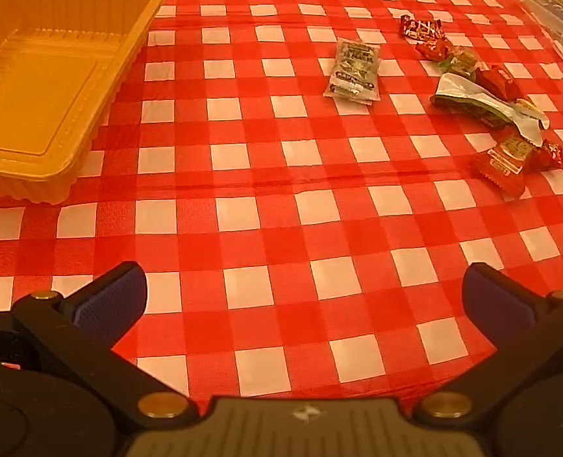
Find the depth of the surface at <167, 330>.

Around 27.6cm

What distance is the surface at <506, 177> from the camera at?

Around 35.3cm

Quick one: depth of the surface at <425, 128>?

Around 40.5cm

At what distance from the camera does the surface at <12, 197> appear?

Around 31.4cm

